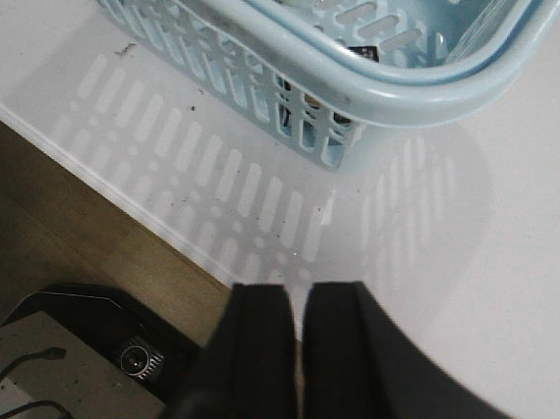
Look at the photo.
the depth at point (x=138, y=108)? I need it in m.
It's roughly 0.380 meters from the lens.
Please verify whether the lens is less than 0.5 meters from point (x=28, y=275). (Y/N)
N
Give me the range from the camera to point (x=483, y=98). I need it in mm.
190 millimeters, roughly.
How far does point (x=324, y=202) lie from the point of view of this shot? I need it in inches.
14.4 inches.
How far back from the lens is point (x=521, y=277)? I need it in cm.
35.4 centimeters.
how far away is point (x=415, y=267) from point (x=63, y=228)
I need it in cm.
roughly 101.2 centimeters
